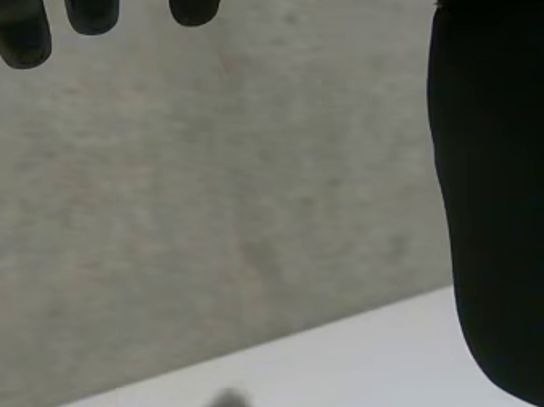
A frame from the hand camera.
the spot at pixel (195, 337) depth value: 0.70 meters
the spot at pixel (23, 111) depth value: 0.61 meters
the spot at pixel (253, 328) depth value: 0.73 meters
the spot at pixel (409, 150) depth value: 0.79 meters
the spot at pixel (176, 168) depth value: 0.67 meters
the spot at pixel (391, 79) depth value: 0.77 meters
